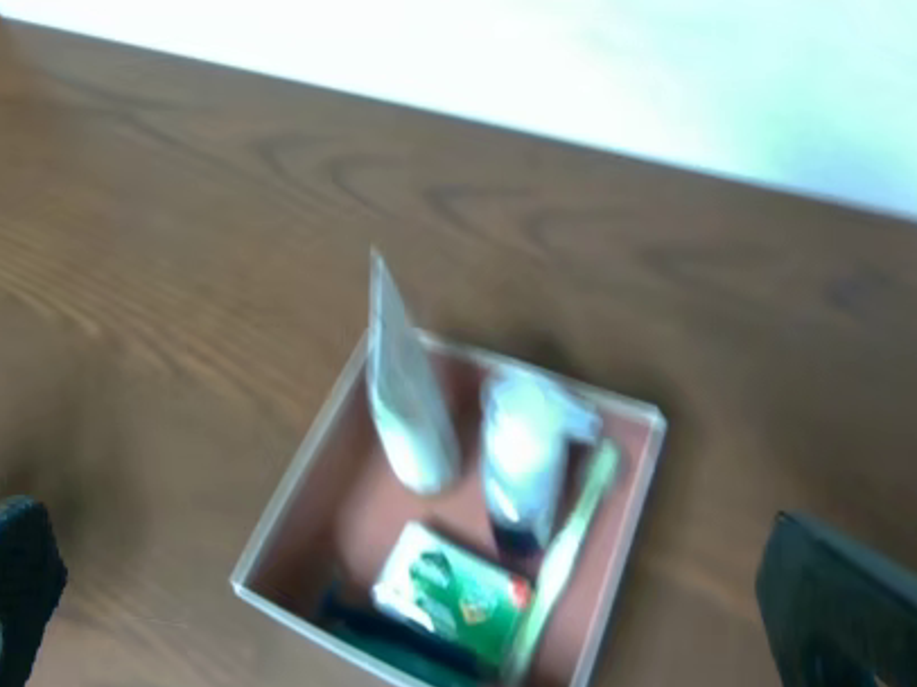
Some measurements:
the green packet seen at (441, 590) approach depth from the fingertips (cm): 26.4
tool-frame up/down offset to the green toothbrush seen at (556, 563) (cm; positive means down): 27.4
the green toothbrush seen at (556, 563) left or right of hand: right
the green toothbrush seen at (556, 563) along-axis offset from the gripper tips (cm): 28.0
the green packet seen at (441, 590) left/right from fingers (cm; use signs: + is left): -2.5
